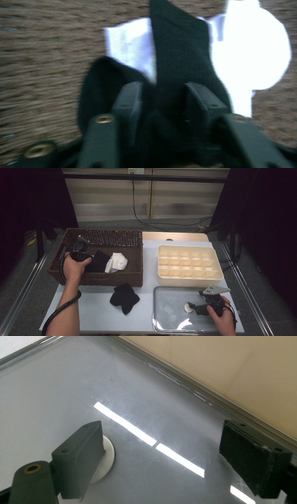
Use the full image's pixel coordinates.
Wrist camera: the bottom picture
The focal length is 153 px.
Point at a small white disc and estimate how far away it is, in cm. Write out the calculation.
Pixel: (106, 457)
Opposite edges: (100, 479), (110, 441)
Span in pixels = √((110 − 100)² + (479 − 441)²) = 39 px
Real span ≈ 2.6 cm
Distance = focal length × real span ÷ span in pixels = 153 × 2.6 ÷ 39 = 10.2 cm
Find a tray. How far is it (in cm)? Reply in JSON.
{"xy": [70, 381], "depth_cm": 14.4}
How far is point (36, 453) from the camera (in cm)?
11.0
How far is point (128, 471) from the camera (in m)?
0.102
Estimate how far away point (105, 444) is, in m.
0.109
